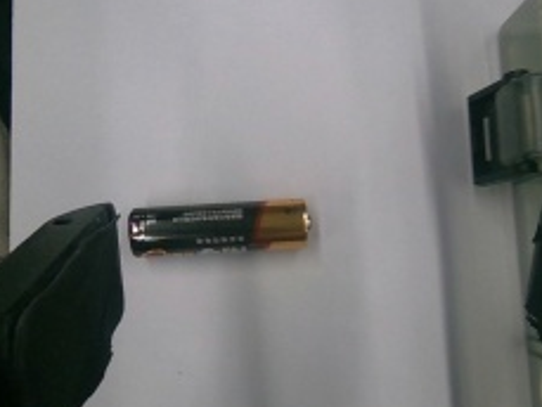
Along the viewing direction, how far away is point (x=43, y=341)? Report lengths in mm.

roughly 68 millimeters

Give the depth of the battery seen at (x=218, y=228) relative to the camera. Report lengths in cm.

roughly 14.1 centimeters

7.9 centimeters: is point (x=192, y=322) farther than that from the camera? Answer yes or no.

yes

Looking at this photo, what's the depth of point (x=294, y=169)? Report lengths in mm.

roughly 156 millimeters

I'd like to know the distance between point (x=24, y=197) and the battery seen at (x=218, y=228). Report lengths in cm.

roughly 6.4 centimeters

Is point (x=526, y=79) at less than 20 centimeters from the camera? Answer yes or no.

yes

